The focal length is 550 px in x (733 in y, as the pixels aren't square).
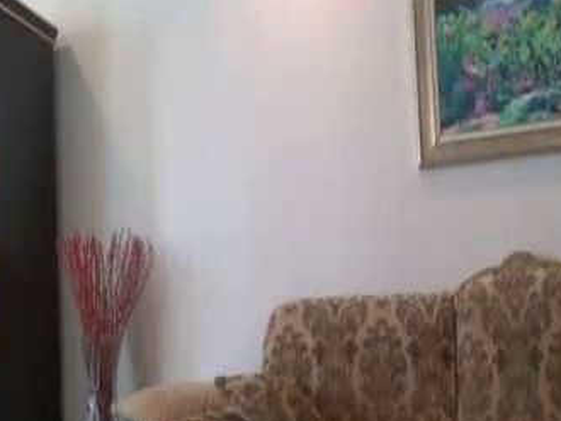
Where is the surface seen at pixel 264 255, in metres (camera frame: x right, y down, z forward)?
(-0.063, 0.151, 2.500)

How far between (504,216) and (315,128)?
86.7 centimetres

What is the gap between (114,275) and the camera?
2.64 meters

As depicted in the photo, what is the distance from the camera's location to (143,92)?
281.5 cm

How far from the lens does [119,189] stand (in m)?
2.80

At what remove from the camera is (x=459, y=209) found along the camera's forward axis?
7.319ft

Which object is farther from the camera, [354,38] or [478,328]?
[354,38]

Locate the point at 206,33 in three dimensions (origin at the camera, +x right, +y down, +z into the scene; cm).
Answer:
(-32.7, -61.3, 273.2)

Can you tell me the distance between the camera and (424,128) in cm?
230.4

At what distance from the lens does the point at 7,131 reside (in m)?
2.63

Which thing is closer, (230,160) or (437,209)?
(437,209)

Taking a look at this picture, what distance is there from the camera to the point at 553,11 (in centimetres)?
217.6

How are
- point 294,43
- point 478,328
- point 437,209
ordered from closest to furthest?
1. point 478,328
2. point 437,209
3. point 294,43

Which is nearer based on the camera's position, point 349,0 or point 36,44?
point 349,0

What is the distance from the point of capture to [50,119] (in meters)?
2.91

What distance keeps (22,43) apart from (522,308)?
7.728ft

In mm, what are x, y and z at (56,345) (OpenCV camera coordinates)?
(-1044, 488, 2770)

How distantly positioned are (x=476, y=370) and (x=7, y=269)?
77.97 inches

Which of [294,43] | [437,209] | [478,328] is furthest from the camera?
[294,43]

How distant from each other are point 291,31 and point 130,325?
1.26 meters

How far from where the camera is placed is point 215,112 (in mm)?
2668

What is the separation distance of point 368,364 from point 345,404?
136 millimetres

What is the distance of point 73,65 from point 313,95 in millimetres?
1251
